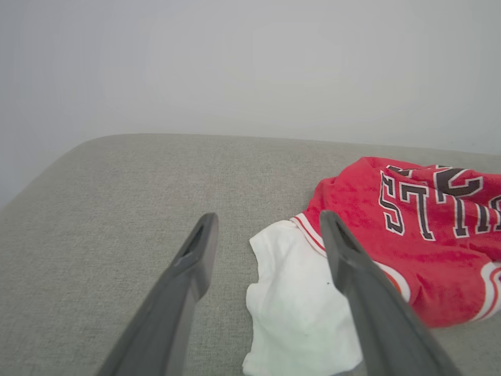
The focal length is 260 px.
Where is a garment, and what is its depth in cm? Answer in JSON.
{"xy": [460, 230], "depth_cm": 24.7}
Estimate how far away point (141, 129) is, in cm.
58.5
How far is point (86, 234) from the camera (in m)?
0.251
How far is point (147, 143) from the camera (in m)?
0.418
